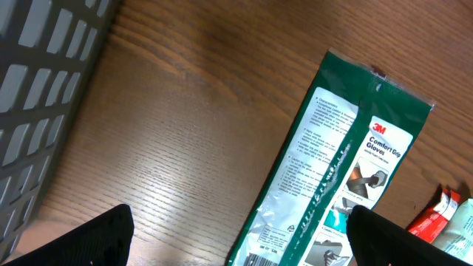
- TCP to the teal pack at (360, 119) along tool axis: 166 mm
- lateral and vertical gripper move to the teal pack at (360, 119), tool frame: right 131 mm and down 26 mm
